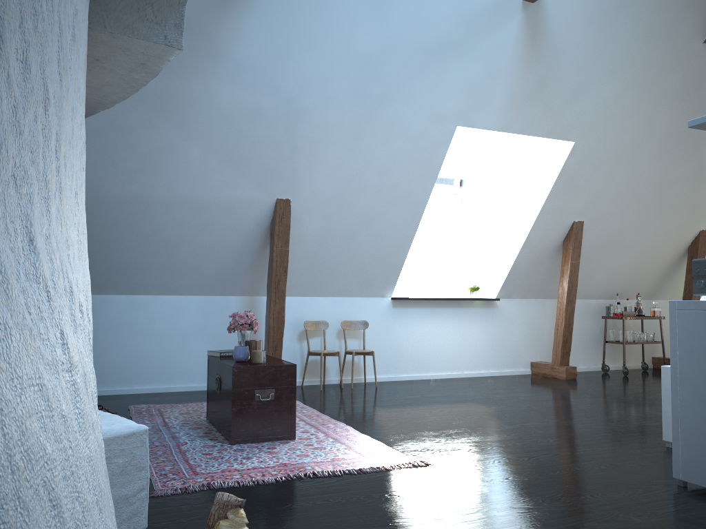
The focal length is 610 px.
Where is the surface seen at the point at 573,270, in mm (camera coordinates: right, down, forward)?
(2595, 69, 7202)

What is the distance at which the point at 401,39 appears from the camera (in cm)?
514

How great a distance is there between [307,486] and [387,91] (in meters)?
3.60

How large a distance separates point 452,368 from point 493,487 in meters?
4.34

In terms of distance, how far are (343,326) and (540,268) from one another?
8.65 feet

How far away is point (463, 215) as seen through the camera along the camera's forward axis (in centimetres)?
1344

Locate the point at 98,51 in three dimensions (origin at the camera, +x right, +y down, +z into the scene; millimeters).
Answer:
(-476, -400, 1146)

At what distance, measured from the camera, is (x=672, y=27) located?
5.87 meters

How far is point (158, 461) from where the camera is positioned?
342 cm

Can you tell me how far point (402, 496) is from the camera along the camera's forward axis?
285cm

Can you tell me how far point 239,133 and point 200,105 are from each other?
1.33 ft

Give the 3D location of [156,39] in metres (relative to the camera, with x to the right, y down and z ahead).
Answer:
(-0.36, -0.41, 1.10)

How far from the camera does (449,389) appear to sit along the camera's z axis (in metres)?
6.33

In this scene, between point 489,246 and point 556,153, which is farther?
point 489,246

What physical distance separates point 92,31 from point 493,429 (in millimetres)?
3935

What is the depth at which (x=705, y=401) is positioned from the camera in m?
2.90

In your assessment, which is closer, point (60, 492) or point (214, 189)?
point (60, 492)

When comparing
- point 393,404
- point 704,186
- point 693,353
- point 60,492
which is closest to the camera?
point 60,492

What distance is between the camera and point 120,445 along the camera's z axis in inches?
46.5

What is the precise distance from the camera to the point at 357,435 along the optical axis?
4.11m

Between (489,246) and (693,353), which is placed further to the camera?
(489,246)

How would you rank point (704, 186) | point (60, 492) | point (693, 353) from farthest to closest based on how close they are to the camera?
point (704, 186) → point (693, 353) → point (60, 492)

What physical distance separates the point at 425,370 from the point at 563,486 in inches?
163
